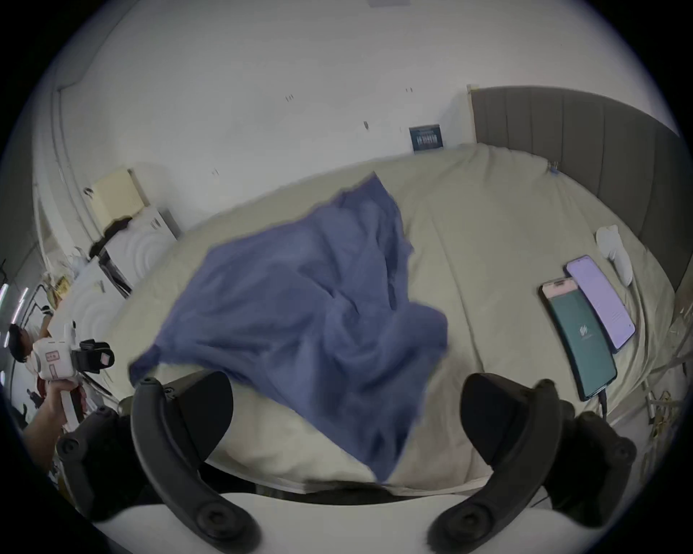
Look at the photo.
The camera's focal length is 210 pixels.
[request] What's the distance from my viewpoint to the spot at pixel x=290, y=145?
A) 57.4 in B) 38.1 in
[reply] B
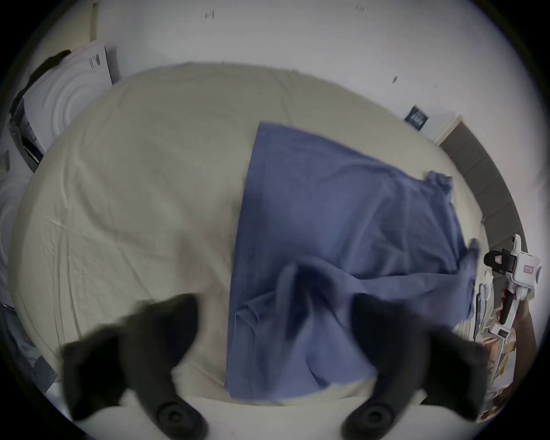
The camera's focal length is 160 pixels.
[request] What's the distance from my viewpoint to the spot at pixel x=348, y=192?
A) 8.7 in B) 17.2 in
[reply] A
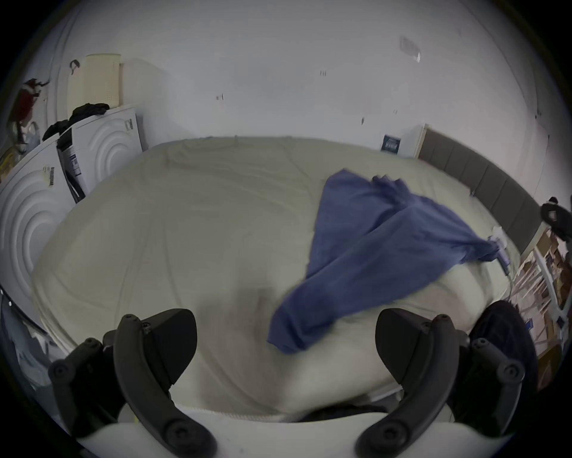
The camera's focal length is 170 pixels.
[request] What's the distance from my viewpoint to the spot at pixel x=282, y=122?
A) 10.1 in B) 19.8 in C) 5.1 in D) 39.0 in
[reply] D
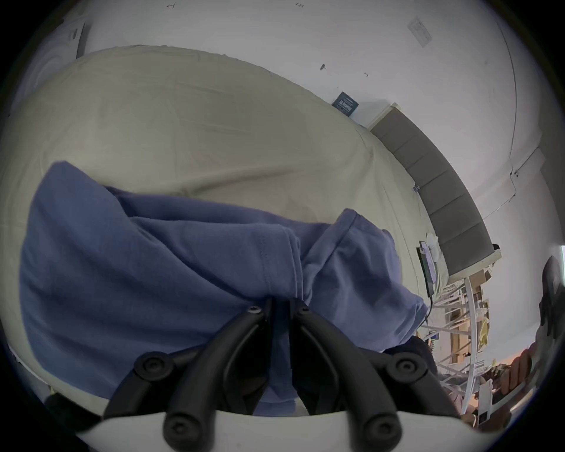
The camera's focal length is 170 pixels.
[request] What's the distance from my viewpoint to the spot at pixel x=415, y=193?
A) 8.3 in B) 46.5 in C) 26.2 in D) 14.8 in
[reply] C
